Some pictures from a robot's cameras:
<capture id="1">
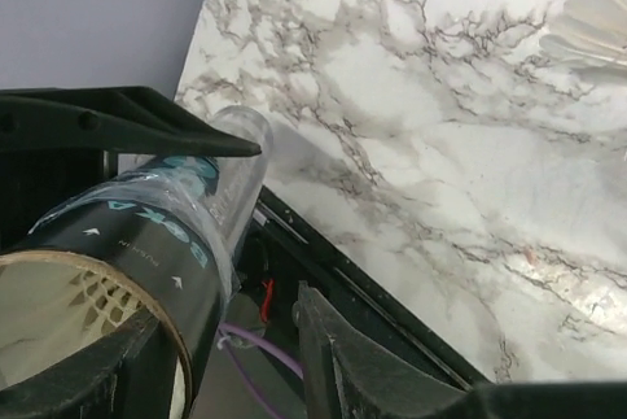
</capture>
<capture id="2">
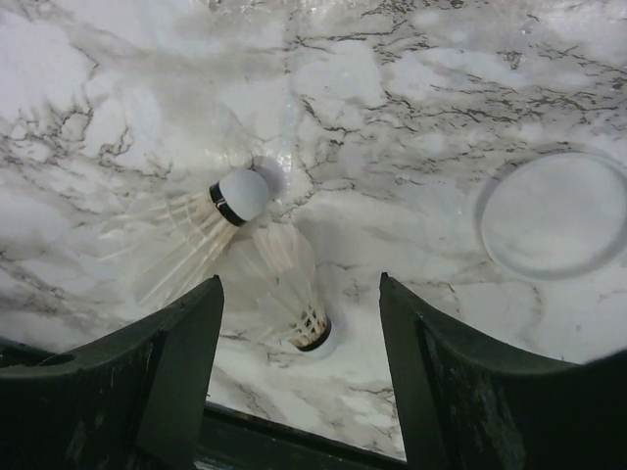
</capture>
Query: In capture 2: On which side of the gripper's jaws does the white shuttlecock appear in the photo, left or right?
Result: left
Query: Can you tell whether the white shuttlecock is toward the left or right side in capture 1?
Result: right
